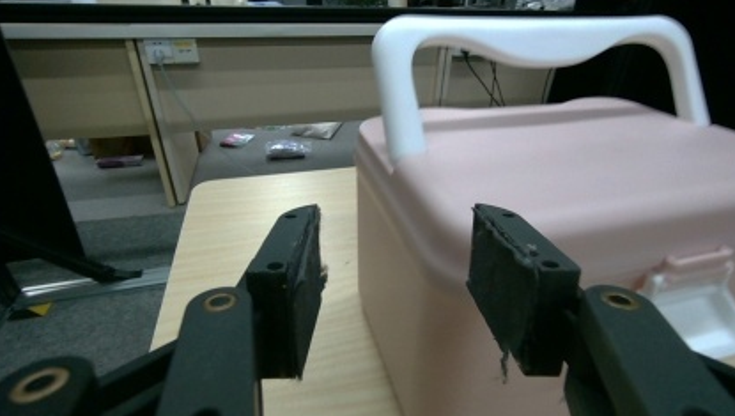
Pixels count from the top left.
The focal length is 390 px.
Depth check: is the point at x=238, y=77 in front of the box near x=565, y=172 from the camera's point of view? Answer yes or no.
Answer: No.
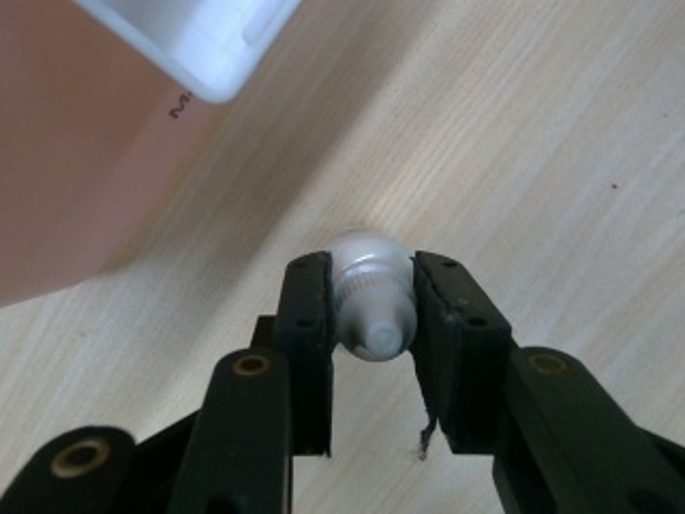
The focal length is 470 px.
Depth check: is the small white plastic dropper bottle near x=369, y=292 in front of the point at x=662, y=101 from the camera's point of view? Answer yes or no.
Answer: Yes.
